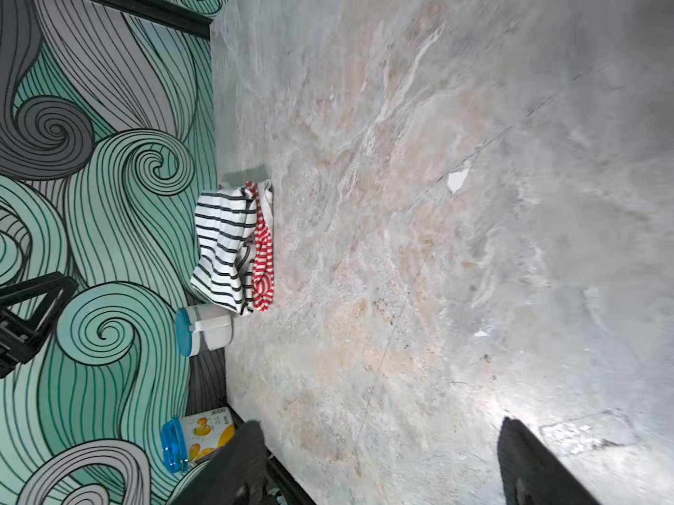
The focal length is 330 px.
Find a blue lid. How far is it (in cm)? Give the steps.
Pixel: (183, 332)
Edge pixels: (181, 308), (185, 356)
Size in pixels = sqrt((185 - 181)^2 + (356 - 308)^2) = 48 px
True size: about 8.5 cm
Depth = focal length * true size / size in pixels = 330 * 8.5 / 48 = 58.4 cm
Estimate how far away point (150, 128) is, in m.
0.616
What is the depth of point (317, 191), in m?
0.395
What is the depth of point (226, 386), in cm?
69.0
